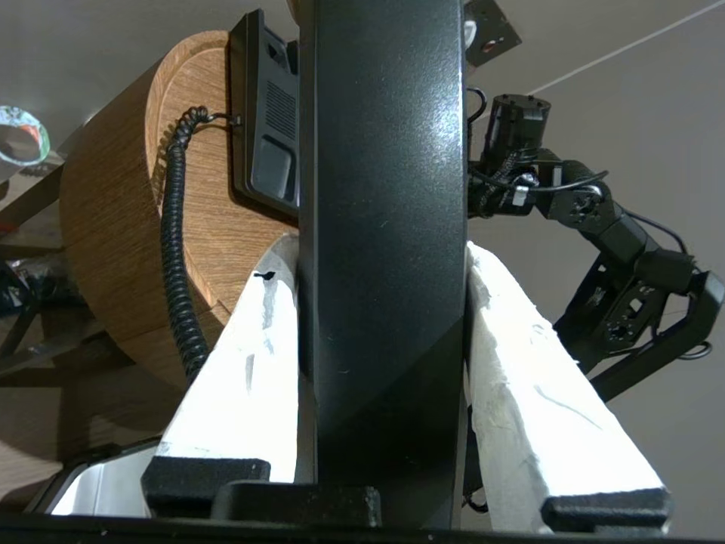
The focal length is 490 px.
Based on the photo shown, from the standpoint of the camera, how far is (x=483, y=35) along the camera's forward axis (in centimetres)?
82.2

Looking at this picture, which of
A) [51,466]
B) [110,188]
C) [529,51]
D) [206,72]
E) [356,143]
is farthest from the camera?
[529,51]

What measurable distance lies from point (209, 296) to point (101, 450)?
2.071 feet

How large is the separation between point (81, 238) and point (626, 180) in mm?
923

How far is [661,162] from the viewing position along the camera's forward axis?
0.921 m

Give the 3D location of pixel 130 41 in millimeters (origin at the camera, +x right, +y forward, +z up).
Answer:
(-318, 660, 317)

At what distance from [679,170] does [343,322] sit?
1005 millimetres

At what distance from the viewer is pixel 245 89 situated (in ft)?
1.637

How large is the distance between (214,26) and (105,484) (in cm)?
63.1

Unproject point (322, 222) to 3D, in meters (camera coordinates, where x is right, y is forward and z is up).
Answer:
(-0.008, 0.096, 0.010)

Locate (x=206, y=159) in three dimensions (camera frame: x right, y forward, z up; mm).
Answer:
(-149, 466, 108)

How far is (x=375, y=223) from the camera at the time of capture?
3.82 inches

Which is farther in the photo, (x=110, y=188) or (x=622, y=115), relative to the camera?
(x=622, y=115)

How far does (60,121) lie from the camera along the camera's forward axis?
31.25 inches

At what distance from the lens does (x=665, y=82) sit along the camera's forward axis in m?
0.929

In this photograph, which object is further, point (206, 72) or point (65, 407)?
point (65, 407)

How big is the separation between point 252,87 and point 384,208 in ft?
1.475

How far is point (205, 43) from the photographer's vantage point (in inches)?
20.00

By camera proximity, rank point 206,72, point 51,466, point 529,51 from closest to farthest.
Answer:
point 206,72, point 51,466, point 529,51

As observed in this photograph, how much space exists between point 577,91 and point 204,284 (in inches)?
35.85

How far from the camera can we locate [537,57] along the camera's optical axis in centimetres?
94.1

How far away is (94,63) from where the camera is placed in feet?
2.241

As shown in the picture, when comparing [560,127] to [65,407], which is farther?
[560,127]
